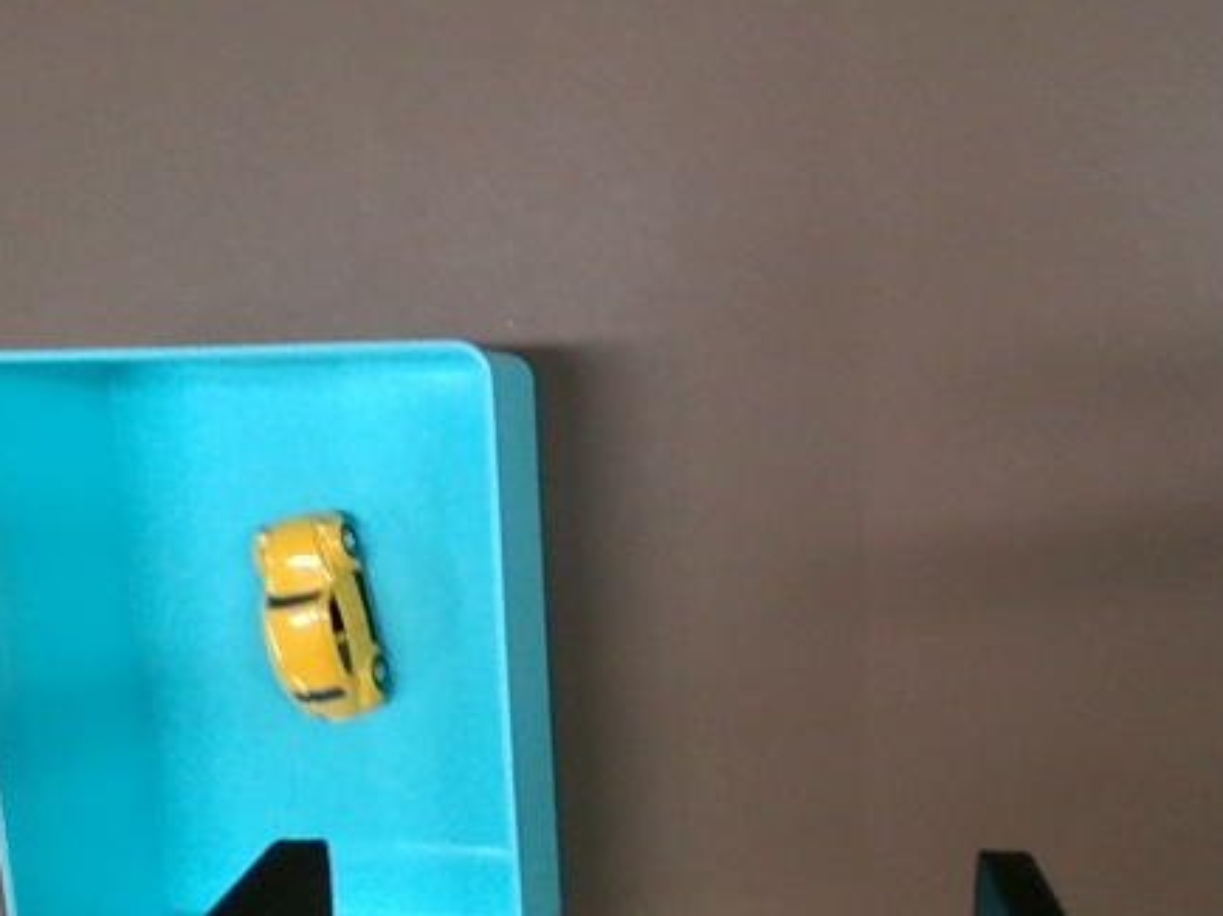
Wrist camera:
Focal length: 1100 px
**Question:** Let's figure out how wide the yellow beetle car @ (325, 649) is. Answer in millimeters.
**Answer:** Around 48 mm, I'd say.

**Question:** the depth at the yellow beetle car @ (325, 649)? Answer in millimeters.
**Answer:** Close to 528 mm.

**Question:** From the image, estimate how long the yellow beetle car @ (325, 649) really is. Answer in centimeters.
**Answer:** I make the yellow beetle car @ (325, 649) about 10.1 cm.

